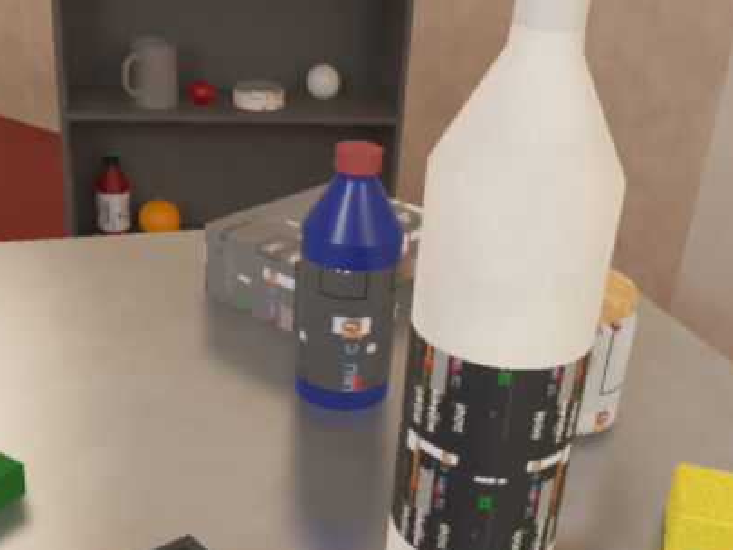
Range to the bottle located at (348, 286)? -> Approximately 26.7 inches.
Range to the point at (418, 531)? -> Approximately 20.4 inches.
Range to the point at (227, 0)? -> Approximately 73.9 inches.
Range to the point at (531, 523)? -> Approximately 20.0 inches.
